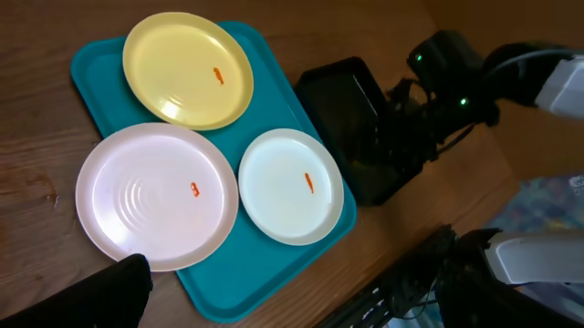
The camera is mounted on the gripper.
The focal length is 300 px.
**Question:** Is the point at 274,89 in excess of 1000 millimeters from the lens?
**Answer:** no

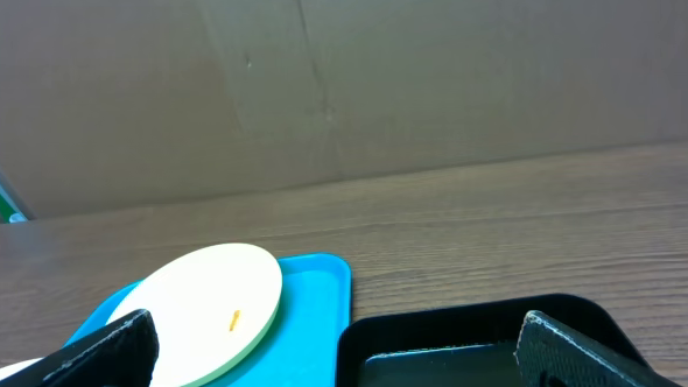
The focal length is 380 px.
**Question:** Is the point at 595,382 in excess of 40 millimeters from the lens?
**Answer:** yes

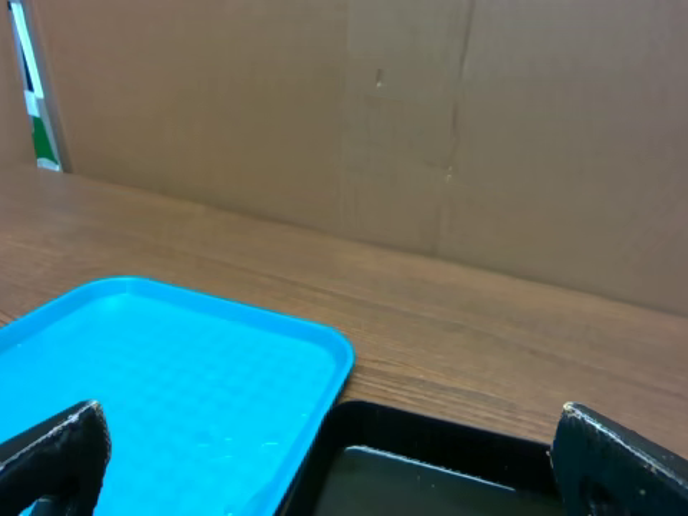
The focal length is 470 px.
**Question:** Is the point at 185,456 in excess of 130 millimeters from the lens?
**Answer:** yes

